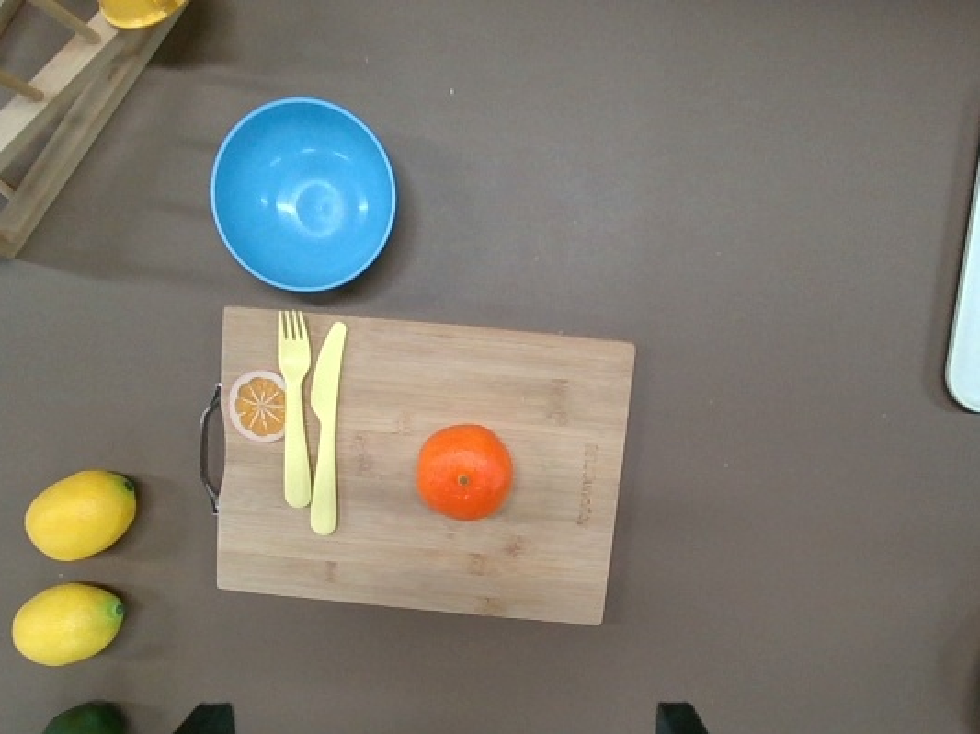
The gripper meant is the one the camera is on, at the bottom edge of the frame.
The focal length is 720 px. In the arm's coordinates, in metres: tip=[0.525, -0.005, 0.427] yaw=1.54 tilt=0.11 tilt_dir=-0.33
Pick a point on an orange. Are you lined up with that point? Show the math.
Orange: pixel (464, 460)
Going straight down, the gripper lands at: (497, 424)
Error right in the image ≈ -0.022 m
Error up in the image ≈ -0.017 m
Image right, in the arm's axes = (cos(yaw), sin(yaw)) = (cos(1.54), sin(1.54)) = (0.031, 1.000)
Image up, in the arm's axes = (-sin(yaw), cos(yaw)) = (-1.000, 0.031)
Move = error right × image right + error up × image up = -0.022 × (0.031, 1.000) + (-0.017) × (-1.000, 0.031) = (0.016, -0.023) m
New position = tip + move = (0.525, -0.005) + (0.016, -0.023) = (0.541, -0.028) m
Length of the move = √(0.016² + (-0.023)²) = 0.028 m
Lined up (within 0.02 m)? 0.028 ≥ 0.02, so no
